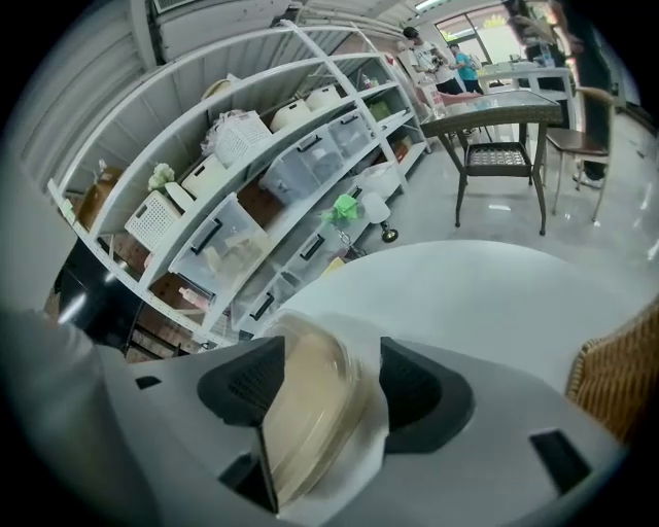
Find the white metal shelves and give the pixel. (270, 240)
